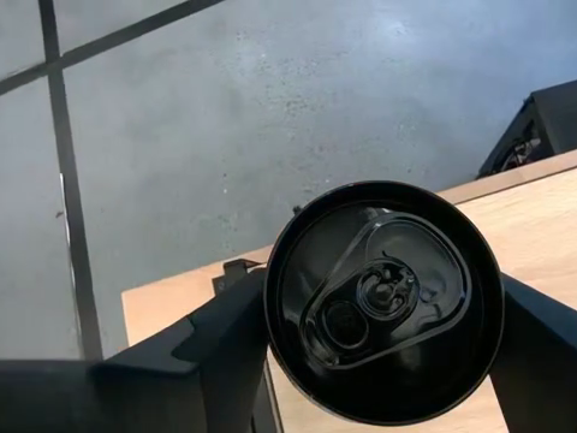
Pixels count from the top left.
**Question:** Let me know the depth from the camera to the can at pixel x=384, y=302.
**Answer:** 3.6 inches

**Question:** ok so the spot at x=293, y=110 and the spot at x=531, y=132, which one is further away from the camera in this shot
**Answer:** The spot at x=293, y=110

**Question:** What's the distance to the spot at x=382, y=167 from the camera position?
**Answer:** 43.2 inches

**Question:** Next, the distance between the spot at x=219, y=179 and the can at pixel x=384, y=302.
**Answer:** 46.1 inches

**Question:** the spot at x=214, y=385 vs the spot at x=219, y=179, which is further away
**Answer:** The spot at x=219, y=179

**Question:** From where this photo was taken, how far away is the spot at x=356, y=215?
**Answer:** 3.8 inches

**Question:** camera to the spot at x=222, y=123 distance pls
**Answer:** 50.0 inches

